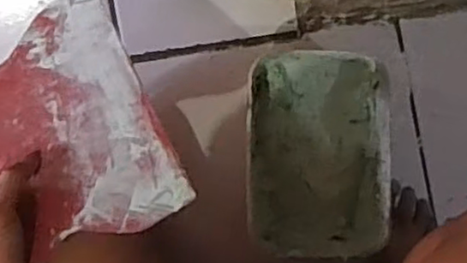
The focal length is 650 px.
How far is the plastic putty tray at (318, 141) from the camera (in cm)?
66.8
